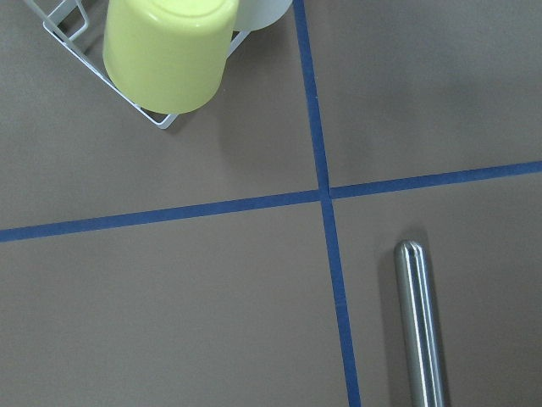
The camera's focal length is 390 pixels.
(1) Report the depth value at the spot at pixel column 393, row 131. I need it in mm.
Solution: 340 mm
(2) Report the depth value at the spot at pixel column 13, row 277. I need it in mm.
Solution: 321 mm
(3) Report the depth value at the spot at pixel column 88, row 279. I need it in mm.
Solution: 323 mm
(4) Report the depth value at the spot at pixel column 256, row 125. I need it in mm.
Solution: 336 mm
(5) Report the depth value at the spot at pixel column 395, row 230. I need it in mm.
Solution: 334 mm
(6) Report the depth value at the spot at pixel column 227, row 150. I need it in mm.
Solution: 334 mm
